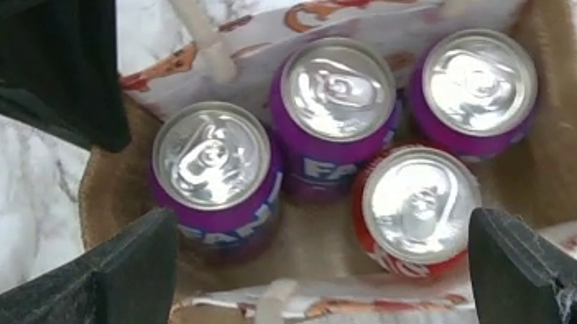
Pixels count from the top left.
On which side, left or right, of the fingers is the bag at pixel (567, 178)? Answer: Right.
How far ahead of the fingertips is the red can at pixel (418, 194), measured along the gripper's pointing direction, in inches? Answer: 3.6 inches.
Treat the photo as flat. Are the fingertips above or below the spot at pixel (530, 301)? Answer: Above.
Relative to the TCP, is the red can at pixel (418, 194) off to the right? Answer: Yes.
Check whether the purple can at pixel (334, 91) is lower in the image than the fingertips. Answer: No.
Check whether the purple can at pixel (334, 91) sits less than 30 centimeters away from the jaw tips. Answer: Yes.
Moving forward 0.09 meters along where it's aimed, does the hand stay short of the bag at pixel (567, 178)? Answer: Yes.
